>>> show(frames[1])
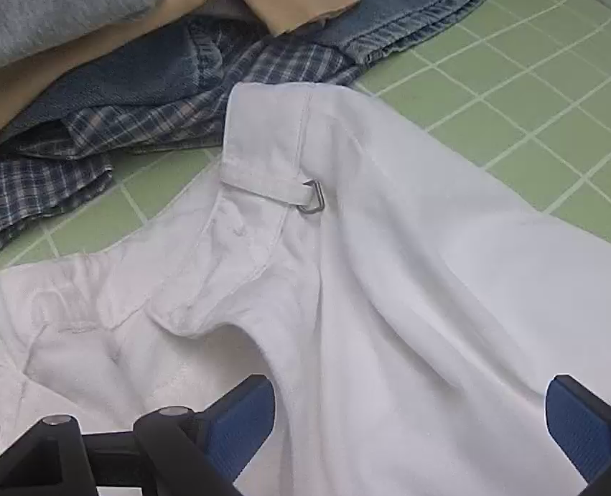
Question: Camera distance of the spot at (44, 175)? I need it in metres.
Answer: Roughly 0.272 m from the viewpoint.

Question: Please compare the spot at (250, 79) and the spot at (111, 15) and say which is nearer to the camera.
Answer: That's the spot at (111, 15).

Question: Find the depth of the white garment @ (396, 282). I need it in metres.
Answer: About 0.196 m from the camera.

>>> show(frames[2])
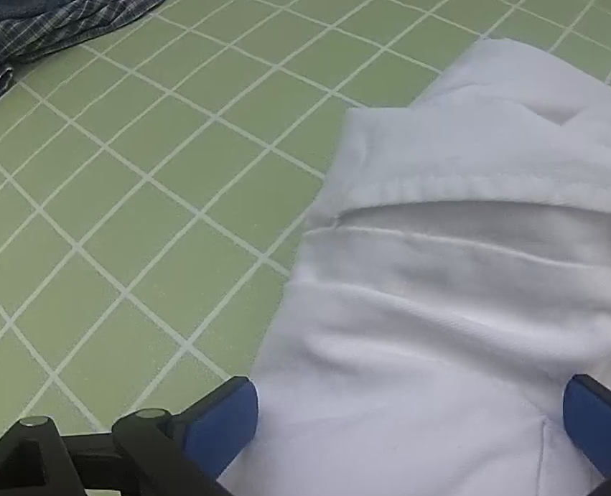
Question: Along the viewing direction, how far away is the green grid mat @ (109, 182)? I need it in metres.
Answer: I'd estimate 0.257 m.

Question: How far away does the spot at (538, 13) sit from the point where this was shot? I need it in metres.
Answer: 0.306 m from the camera.

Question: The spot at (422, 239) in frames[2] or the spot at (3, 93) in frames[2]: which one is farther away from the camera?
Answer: I'd go with the spot at (3, 93) in frames[2].

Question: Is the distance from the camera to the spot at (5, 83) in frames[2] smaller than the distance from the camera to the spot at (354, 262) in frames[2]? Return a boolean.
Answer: false

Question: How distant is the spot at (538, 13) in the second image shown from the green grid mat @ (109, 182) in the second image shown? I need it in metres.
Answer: Estimated: 0.282 m.

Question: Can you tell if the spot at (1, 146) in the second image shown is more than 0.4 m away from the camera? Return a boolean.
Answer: false

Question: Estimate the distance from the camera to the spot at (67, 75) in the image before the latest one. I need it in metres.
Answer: 0.243 m, roughly.

